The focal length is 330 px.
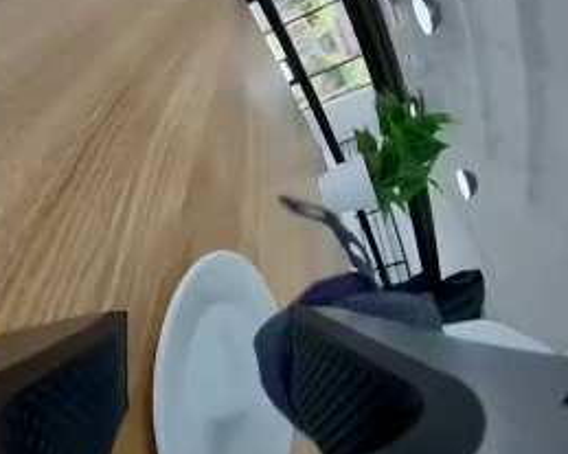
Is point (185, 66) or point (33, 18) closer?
point (33, 18)

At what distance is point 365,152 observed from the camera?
0.652 metres

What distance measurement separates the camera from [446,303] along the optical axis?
1.264 meters

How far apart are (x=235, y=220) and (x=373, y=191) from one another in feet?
1.373

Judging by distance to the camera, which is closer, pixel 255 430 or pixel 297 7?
pixel 255 430

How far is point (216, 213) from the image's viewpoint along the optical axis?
0.736 ft

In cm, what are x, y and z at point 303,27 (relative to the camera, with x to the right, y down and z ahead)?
(43.7, -326.2, 490.2)

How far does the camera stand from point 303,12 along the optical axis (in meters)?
4.783

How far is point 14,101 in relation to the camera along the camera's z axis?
0.089m

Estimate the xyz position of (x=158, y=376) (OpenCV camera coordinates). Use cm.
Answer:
(-4.9, 6.4, 13.1)

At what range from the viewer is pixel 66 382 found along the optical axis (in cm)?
6.6

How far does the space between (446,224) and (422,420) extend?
688.0cm

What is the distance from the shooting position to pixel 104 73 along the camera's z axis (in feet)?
0.456

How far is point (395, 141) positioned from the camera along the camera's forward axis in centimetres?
57.4

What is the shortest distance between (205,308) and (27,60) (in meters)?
0.150

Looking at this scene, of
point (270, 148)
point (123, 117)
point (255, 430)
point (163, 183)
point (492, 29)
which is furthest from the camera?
point (492, 29)

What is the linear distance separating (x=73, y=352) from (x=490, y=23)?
18.291ft

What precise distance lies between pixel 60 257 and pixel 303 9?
19.331ft

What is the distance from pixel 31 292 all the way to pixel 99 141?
7.4 cm

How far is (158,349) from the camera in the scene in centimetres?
13.6

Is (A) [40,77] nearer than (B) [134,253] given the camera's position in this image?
Yes

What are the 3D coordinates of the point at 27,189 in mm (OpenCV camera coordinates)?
(-87, -9, 92)

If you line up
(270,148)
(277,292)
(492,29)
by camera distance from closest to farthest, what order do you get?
(277,292) → (270,148) → (492,29)
